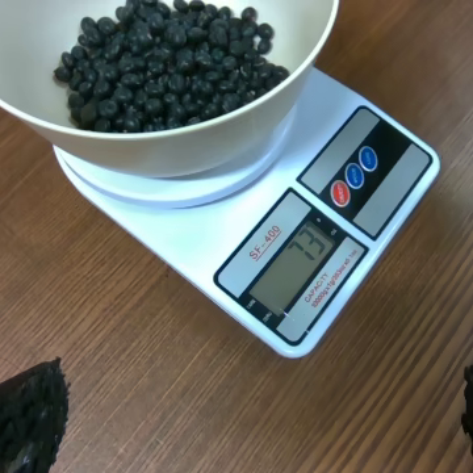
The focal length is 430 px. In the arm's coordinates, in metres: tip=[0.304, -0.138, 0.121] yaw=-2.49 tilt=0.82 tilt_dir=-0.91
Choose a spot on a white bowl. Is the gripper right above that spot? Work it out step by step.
White bowl: pixel (8, 37)
Going straight down, the gripper lands at: (273, 396)
Gap right in the picture ≈ -0.130 m
Gap up in the picture ≈ 0.162 m
Picture right, in the arm's axes = (cos(yaw), sin(yaw)) = (cos(-2.49), sin(-2.49)) = (-0.795, -0.606)
Picture up, in the arm's axes = (-sin(yaw), cos(yaw)) = (0.606, -0.795)
Move = gap right · picture right + gap up · picture up = -0.130 · (-0.795, -0.606) + 0.162 · (0.606, -0.795) = (0.202, -0.050) m
New position = tip + move = (0.304, -0.138) + (0.202, -0.050) = (0.506, -0.188) m
Length of the move = √(0.202² + (-0.050)²) = 0.208 m
Lined up (within 0.02 m)? 0.208 ≥ 0.02, so no
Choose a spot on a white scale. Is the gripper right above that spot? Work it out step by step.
White scale: pixel (271, 227)
Going straight down, the gripper lands at: (273, 396)
Gap right in the picture ≈ -0.002 m
Gap up in the picture ≈ 0.085 m
Picture right, in the arm's axes = (cos(yaw), sin(yaw)) = (cos(-2.49), sin(-2.49)) = (-0.795, -0.606)
Picture up, in the arm's axes = (-sin(yaw), cos(yaw)) = (0.606, -0.795)
Move = gap right · picture right + gap up · picture up = -0.002 · (-0.795, -0.606) + 0.085 · (0.606, -0.795) = (0.053, -0.066) m
New position = tip + move = (0.304, -0.138) + (0.053, -0.066) = (0.357, -0.204) m
Length of the move = √(0.053² + (-0.066)²) = 0.085 m
Lined up (within 0.02 m)? 0.085 ≥ 0.02, so no
